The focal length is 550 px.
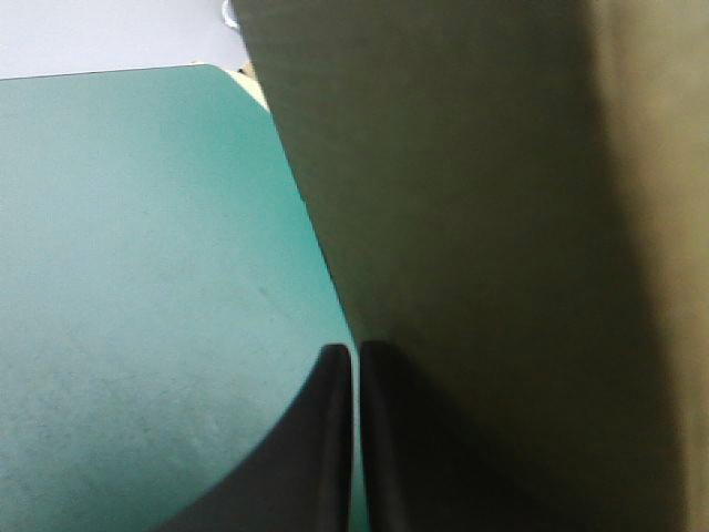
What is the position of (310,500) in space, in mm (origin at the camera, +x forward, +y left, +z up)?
(64, 5, -30)

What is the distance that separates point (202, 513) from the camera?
6.1 centimetres

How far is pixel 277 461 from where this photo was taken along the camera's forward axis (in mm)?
74

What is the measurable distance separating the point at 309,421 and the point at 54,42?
0.719 m

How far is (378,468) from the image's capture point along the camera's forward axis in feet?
0.250

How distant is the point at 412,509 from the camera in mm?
61

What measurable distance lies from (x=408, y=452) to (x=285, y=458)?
0.055 ft

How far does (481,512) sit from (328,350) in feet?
0.178

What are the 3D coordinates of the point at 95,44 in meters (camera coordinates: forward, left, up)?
(0.691, 0.317, 0.242)

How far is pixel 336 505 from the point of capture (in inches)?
2.66

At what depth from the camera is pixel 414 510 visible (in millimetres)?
61

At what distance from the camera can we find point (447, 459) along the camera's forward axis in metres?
0.073

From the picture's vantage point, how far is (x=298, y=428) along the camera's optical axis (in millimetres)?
82

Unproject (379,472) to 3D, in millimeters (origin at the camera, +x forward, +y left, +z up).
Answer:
(74, -4, -32)

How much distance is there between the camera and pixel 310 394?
0.093m
